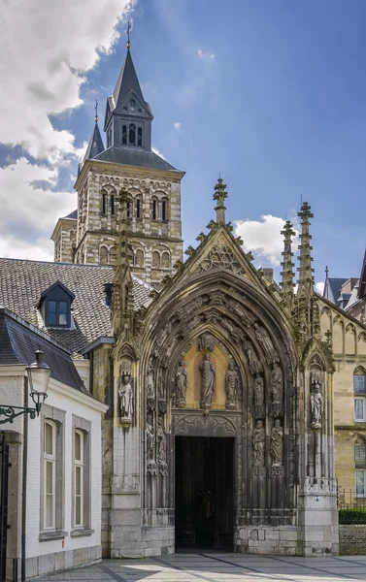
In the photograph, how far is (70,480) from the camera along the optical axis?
22.1 meters

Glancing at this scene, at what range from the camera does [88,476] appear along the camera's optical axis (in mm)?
23922

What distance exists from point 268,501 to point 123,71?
53921mm

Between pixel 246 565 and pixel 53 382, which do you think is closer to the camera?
pixel 53 382

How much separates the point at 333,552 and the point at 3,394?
13.9 m

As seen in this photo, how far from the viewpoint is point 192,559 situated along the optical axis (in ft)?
86.5

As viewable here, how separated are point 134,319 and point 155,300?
3.07ft

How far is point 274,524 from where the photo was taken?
28156mm

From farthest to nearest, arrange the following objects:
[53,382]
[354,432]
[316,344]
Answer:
[354,432], [316,344], [53,382]

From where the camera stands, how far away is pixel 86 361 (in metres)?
27.8

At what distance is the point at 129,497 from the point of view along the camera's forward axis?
2639 centimetres

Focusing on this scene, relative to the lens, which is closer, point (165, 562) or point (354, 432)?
point (165, 562)

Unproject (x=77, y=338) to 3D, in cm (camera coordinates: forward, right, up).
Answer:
(2895, -339, -151)

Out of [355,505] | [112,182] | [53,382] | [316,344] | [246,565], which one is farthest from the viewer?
[112,182]

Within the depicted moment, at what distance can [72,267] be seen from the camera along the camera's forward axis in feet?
113

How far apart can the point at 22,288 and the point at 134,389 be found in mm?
7100

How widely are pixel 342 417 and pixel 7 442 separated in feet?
94.0

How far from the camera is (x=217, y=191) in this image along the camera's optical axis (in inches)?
1177

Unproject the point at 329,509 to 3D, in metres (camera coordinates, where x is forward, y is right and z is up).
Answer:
(27.95, 4.54, -6.77)

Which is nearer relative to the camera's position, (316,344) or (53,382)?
(53,382)

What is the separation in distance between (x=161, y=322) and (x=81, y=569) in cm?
855

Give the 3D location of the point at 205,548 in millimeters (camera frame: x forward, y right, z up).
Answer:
(30562, 755, -8720)

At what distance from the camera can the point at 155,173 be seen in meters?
70.9
